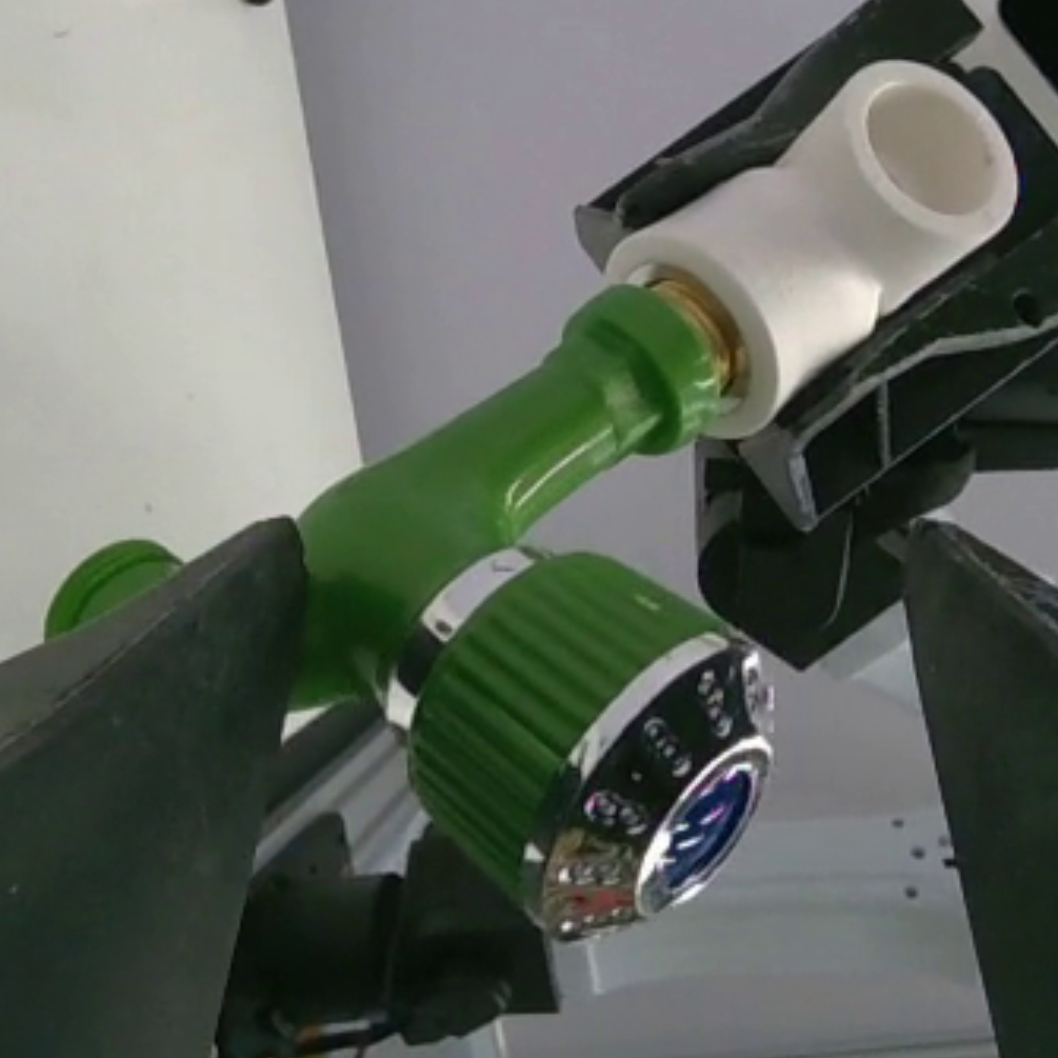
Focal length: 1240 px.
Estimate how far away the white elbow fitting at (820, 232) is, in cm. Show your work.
Physical size ≈ 3.1 cm
Edges: (773, 165), (881, 316)
Size in pixels = sqrt((881 - 773)^2 + (316 - 165)^2) = 186 px
Depth = focal length * physical size / size in pixels = 1240 * 3.1 / 186 = 20.7 cm
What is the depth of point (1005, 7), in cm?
29.0
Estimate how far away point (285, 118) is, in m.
0.783
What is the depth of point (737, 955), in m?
0.518
